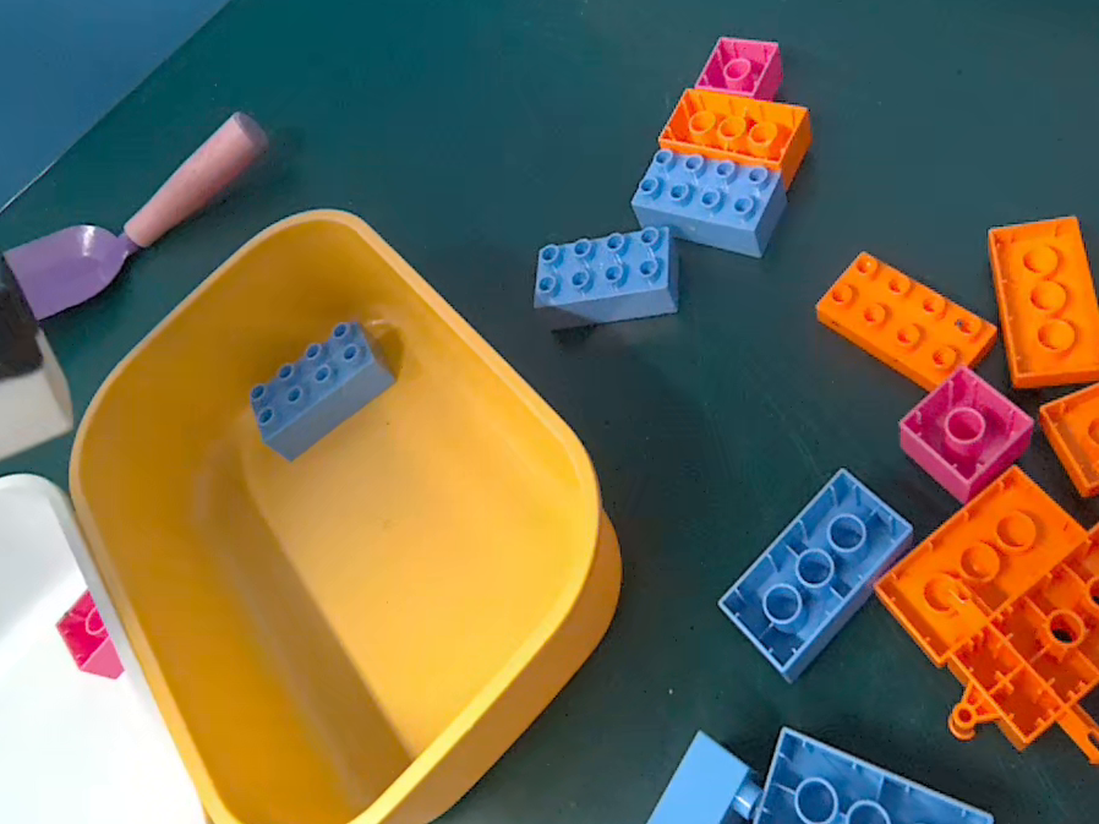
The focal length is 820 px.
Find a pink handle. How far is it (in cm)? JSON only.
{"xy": [225, 154], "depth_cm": 50.4}
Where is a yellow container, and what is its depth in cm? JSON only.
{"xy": [365, 604], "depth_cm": 35.4}
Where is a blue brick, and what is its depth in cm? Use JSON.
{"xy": [862, 823], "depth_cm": 25.2}
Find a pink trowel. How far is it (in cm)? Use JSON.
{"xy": [63, 267], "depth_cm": 51.6}
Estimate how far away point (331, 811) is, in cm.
29.7
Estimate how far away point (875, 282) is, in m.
0.339
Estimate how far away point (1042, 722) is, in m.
0.244
